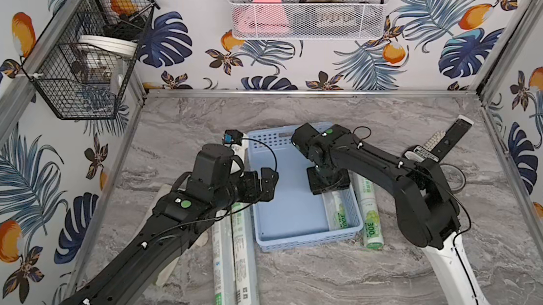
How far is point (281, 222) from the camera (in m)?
0.93
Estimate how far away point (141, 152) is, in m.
1.09
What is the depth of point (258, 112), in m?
1.19
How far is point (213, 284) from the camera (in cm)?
81.9
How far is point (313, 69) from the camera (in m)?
1.23
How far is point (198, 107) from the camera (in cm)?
120.2
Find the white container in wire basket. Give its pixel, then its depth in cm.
(115, 62), 81.9 cm
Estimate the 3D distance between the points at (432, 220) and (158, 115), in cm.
90.6
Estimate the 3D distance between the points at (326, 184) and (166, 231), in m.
0.45
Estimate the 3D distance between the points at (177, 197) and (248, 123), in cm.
58.9
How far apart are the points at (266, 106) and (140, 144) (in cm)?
40.7
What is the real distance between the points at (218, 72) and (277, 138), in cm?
35.3
